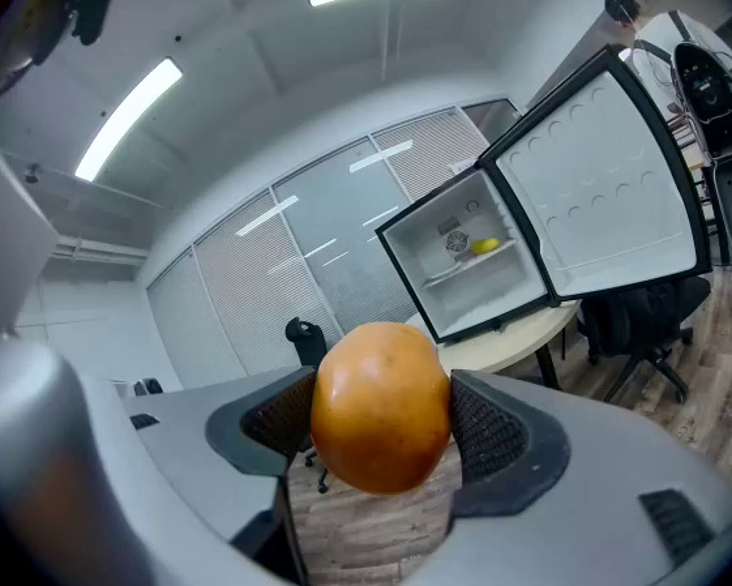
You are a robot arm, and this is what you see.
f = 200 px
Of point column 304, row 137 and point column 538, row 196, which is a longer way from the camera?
point column 304, row 137
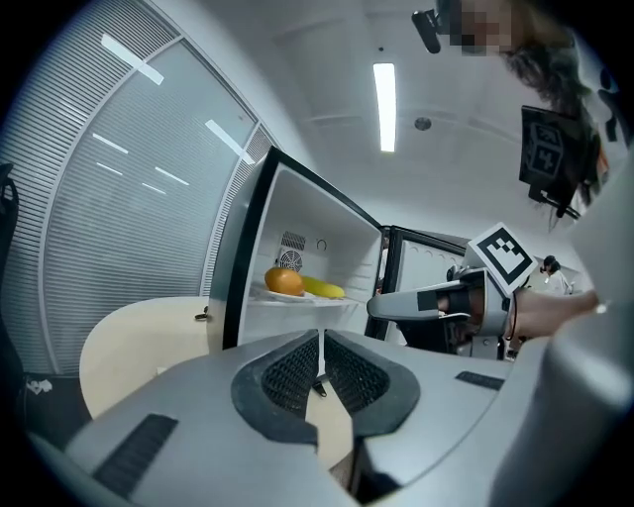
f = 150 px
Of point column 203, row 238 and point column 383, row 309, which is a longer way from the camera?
point column 203, row 238
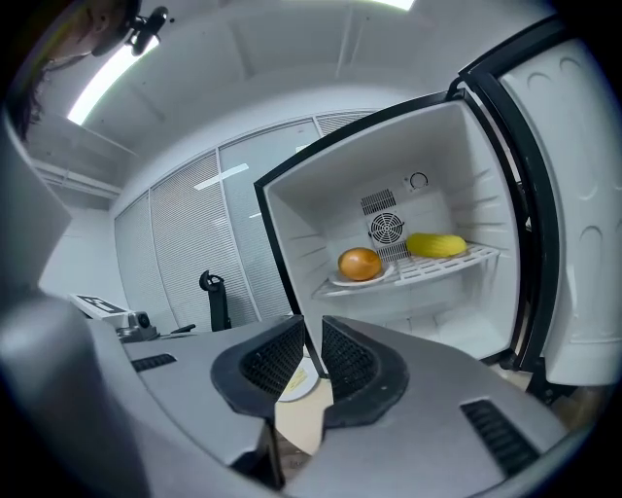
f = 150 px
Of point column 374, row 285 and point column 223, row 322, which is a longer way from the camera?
point column 223, row 322
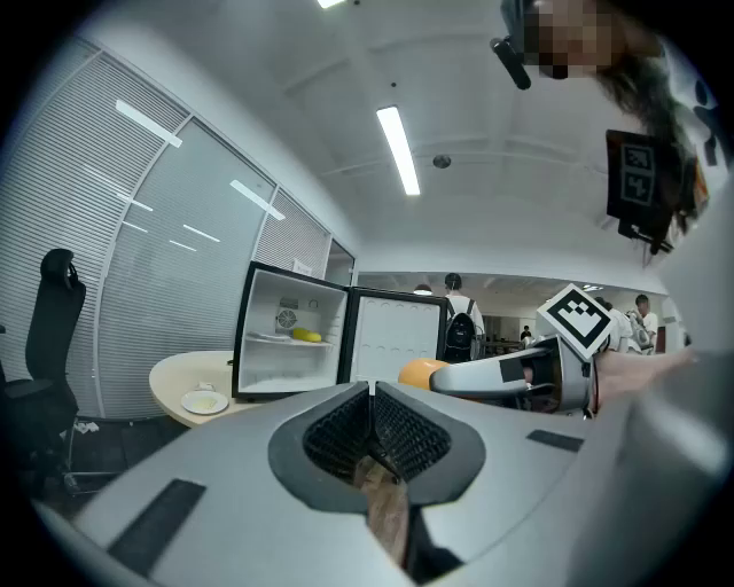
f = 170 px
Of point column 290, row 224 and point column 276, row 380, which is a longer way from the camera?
point column 290, row 224
